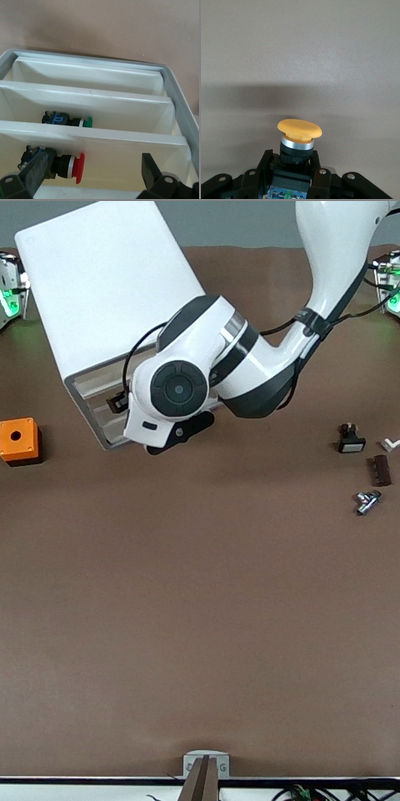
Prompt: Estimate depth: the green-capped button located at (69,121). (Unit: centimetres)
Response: 25.9 cm

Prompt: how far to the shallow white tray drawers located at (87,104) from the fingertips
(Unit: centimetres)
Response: 10.1 cm

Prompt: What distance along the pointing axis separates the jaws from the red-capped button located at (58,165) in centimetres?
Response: 3.8 cm

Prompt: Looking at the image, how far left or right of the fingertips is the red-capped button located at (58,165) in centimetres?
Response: 4.9 cm left

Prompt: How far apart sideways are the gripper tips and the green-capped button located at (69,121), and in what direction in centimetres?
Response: 4.8 cm left

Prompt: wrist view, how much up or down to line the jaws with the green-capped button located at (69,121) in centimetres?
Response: 2.1 cm up

